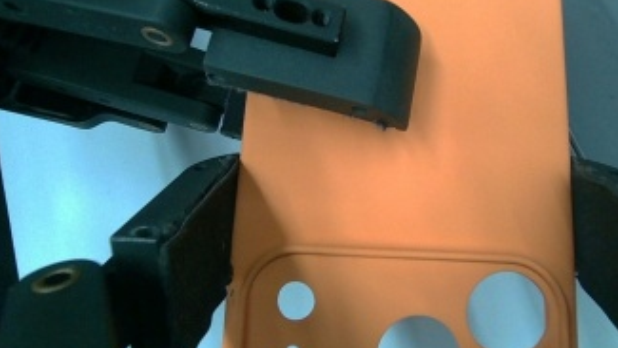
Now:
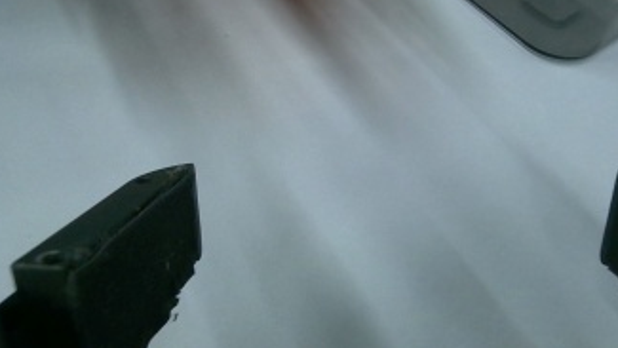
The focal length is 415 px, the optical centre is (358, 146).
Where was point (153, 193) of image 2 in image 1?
on the gripper
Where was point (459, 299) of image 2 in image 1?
out of view
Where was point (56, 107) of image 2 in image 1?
hidden
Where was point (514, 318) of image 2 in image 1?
out of view
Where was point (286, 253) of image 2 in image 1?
out of view
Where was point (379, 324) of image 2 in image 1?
out of view
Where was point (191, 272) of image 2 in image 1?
on the gripper
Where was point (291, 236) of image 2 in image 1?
out of view
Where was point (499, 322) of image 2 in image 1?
out of view
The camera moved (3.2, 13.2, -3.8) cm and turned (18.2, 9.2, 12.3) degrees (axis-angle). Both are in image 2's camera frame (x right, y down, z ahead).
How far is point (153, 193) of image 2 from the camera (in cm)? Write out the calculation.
Same point in image 1: it moves with the camera, so can't triangulate
Depth: about 7.2 cm
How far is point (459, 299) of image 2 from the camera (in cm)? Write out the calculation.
Same point in image 1: out of view, so can't triangulate
Depth: about 12.6 cm
